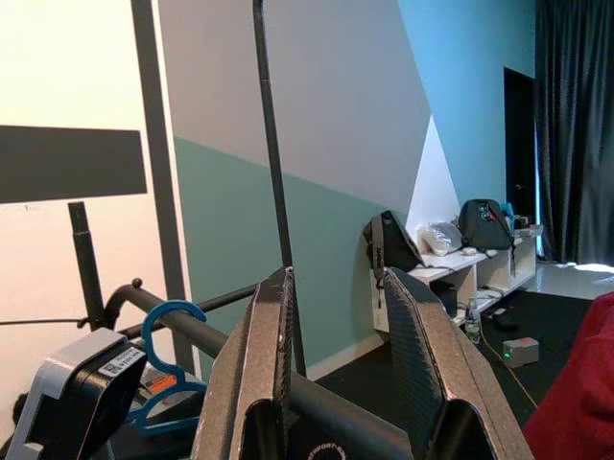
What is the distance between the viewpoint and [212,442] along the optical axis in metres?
0.062

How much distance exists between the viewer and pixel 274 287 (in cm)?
9.4

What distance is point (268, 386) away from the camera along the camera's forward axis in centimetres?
6.6

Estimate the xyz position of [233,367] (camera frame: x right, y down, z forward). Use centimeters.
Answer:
(-1.3, 2.6, 7.1)

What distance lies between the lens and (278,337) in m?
0.075

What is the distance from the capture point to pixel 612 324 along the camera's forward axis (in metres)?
1.029

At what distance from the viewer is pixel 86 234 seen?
0.522m

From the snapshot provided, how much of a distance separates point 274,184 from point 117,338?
50.3 cm

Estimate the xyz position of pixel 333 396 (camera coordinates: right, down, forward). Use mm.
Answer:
(18, 111, 253)

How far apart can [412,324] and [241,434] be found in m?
0.040

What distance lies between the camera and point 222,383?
69mm

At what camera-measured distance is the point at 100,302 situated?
532 millimetres

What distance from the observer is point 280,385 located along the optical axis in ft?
0.220

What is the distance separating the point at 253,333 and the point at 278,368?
0.037 feet

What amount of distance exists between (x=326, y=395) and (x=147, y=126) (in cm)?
114.4

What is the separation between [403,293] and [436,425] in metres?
0.029

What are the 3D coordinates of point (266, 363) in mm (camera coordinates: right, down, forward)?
(-7, 25, 70)
